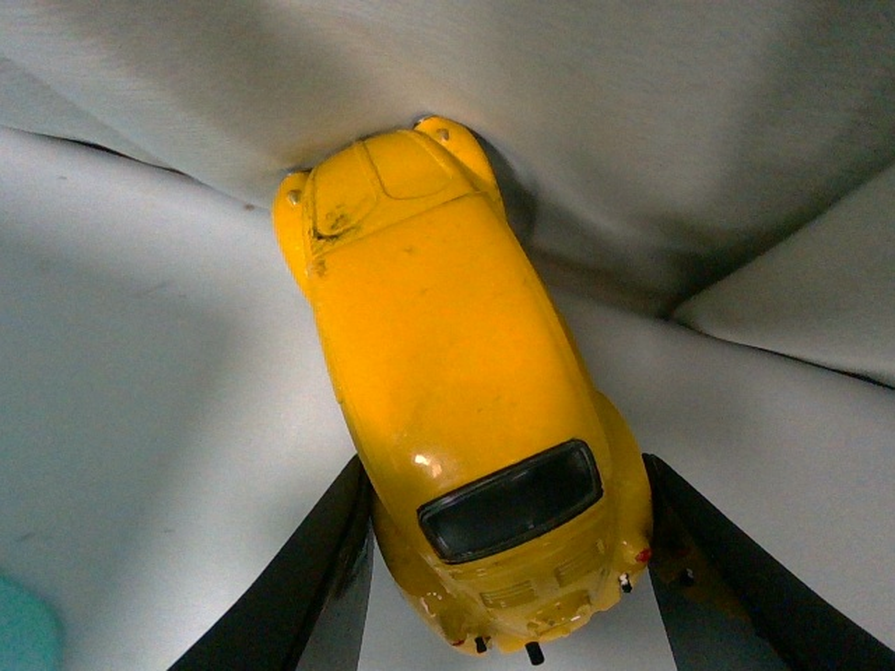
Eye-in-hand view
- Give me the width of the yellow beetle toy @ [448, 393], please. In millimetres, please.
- about 33 millimetres
